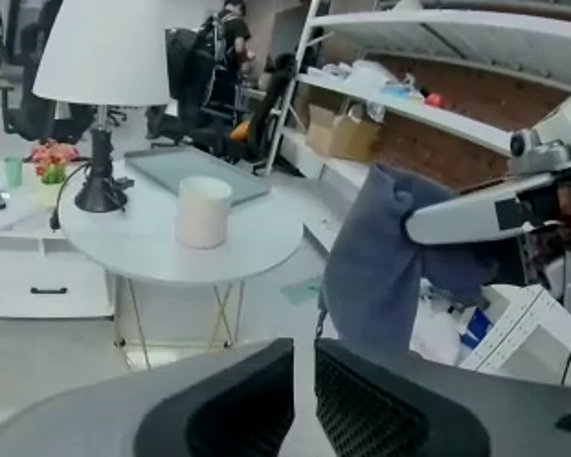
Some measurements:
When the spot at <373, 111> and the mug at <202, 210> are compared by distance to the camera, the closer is the mug at <202, 210>.
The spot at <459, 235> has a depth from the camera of 6 in.
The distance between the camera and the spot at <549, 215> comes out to 5 in.
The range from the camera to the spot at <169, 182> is 24 in.
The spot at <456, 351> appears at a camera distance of 39 in.
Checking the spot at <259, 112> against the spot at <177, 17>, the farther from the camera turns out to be the spot at <177, 17>.
